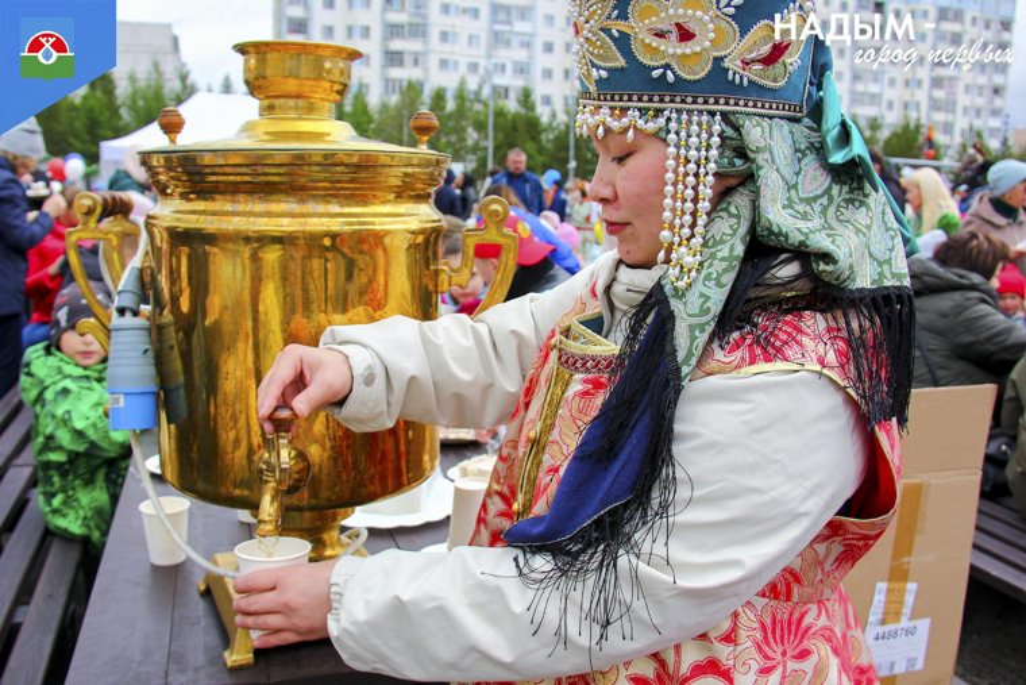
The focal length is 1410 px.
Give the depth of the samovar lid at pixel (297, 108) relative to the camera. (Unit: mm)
1515 millimeters

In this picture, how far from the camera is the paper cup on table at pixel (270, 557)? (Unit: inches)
55.0 inches

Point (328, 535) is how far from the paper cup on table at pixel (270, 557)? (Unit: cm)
24.0 centimeters

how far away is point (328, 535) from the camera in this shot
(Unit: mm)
1636 millimeters

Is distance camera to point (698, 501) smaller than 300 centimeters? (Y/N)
Y

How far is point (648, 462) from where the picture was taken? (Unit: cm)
122.6 centimeters

